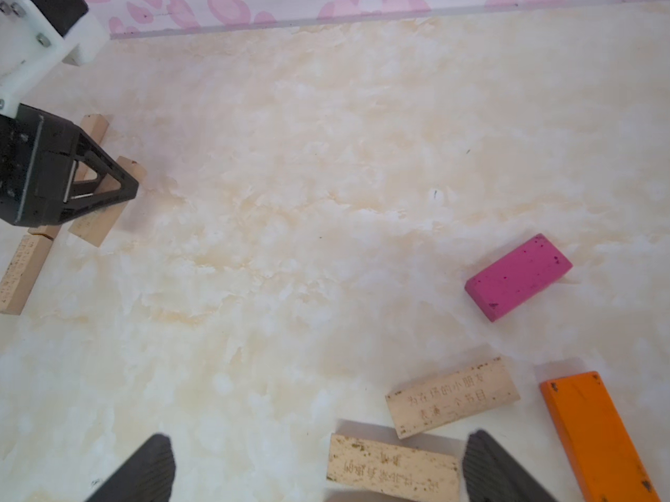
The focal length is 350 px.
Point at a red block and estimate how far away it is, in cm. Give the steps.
Position in the image: (535, 265)
Edge pixels: (477, 304), (558, 250)
Size in pixels = sqrt((558 - 477)^2 + (304 - 250)^2) = 97 px
True size: about 6.4 cm
Depth = focal length * true size / size in pixels = 350 * 6.4 / 97 = 23.1 cm
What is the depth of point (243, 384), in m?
0.26
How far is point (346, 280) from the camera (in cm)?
28.0
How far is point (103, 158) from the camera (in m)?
0.24
